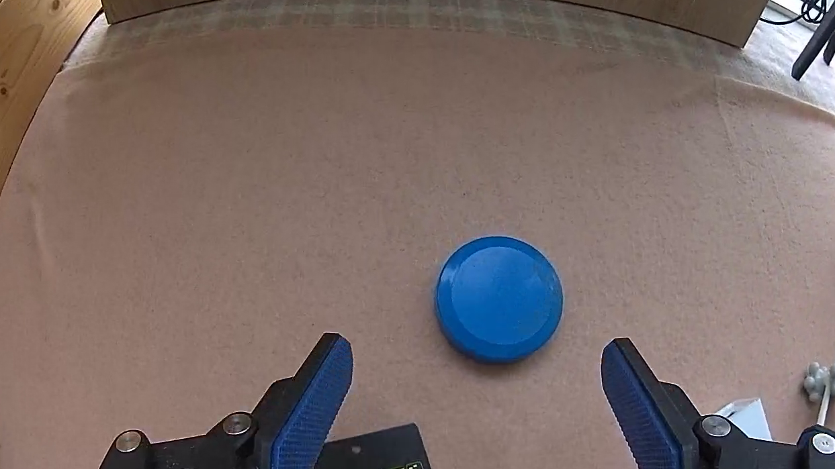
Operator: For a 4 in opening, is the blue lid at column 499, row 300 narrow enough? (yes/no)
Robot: Yes.
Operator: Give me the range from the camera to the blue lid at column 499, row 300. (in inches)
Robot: 6
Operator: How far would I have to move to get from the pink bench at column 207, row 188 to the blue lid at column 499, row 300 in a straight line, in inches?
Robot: 6
